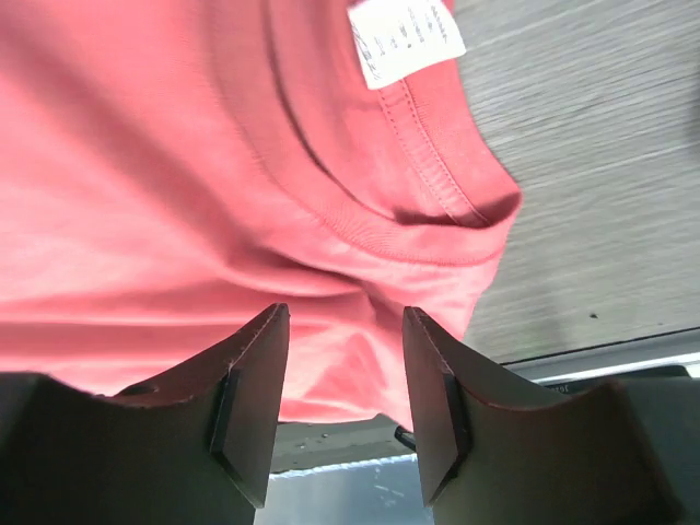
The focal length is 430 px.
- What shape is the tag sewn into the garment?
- Roughly rectangular
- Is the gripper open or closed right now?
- Open
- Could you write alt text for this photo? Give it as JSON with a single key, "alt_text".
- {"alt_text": "Two dark gripper fingers over a coral-pink garment with a white label, lying on a grey wood-grain surface"}
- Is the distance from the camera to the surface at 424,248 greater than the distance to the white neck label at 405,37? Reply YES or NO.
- YES
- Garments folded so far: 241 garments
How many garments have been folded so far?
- 241 garments
